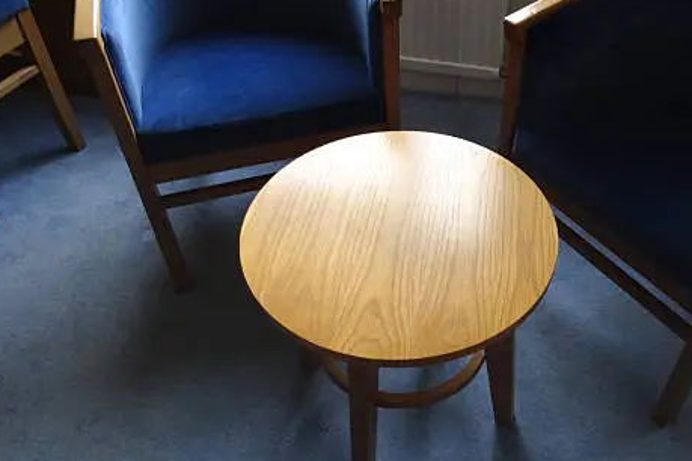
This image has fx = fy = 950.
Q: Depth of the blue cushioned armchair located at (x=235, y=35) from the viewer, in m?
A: ~2.1 meters
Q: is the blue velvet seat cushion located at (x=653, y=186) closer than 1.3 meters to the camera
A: no
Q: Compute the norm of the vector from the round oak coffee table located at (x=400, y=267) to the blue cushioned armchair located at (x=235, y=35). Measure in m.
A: ~0.9 meters
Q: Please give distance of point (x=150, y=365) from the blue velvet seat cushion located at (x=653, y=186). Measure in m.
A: ~1.0 meters
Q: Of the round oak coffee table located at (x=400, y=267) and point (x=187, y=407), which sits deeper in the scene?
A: point (x=187, y=407)
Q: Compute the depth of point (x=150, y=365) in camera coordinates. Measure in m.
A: ~1.9 meters
